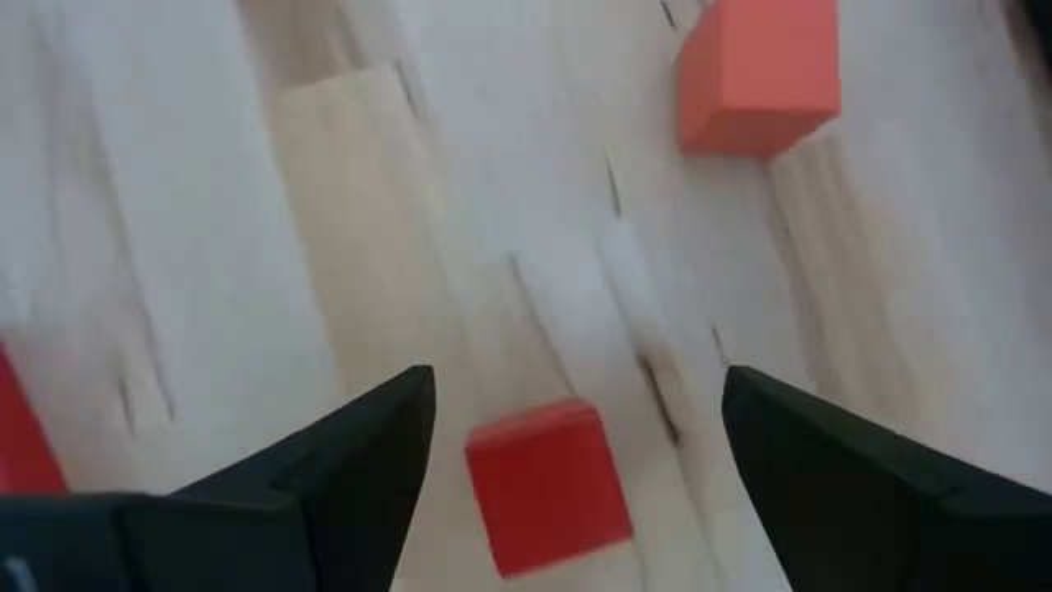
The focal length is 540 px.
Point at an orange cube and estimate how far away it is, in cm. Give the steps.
Position in the image: (761, 48)
Endpoints: (679, 79), (839, 79)
Size in the image = 839 - 679 = 160 px
Real size ~ 4.0 cm
Distance = focal length * real size / size in the image = 540 * 4.0 / 160 = 13.5 cm
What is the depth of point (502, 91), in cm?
15.1
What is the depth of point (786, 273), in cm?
15.1
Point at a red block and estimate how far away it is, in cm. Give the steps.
Position in the image: (549, 495)
Endpoints: (481, 505), (613, 465)
Size in the image = sqrt((613 - 481)**2 + (505 - 465)**2) = 138 px
Real size ~ 3.0 cm
Distance = focal length * real size / size in the image = 540 * 3.0 / 138 = 11.7 cm
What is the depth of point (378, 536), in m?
0.080
